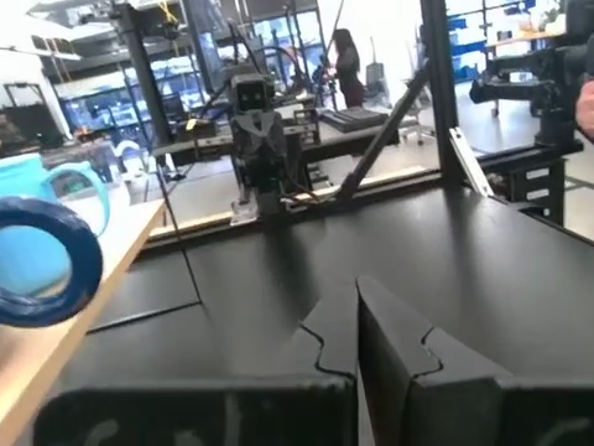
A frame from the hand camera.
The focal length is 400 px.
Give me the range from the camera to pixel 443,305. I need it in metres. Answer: The depth is 0.410 m.
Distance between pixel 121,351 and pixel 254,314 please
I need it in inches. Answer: About 6.3 in apart.
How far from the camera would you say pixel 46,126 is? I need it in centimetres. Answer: That's 444.1 cm.
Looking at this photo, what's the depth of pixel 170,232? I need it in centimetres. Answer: Its depth is about 84.9 cm.
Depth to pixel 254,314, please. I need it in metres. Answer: About 0.485 m from the camera.
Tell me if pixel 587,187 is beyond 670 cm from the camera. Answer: no
